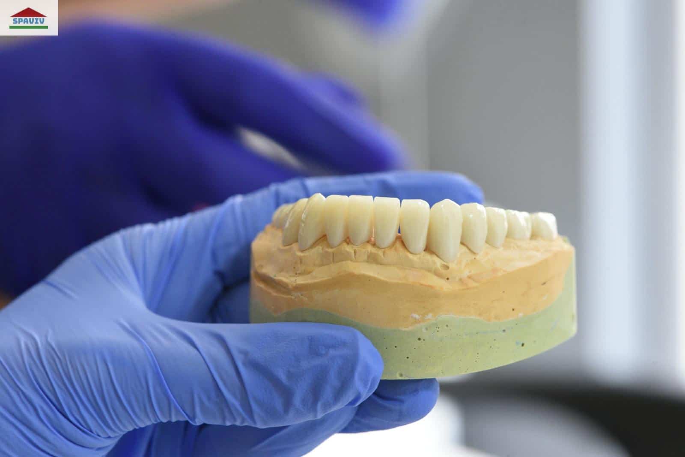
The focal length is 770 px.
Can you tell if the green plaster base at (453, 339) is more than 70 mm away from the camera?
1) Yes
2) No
1) Yes

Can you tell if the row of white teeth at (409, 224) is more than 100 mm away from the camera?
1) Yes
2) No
1) Yes

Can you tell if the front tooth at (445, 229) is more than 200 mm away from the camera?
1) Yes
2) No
2) No

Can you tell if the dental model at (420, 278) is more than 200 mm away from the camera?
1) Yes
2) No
2) No

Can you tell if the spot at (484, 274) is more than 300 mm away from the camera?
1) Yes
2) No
2) No

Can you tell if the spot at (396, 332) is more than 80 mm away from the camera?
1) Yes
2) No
1) Yes

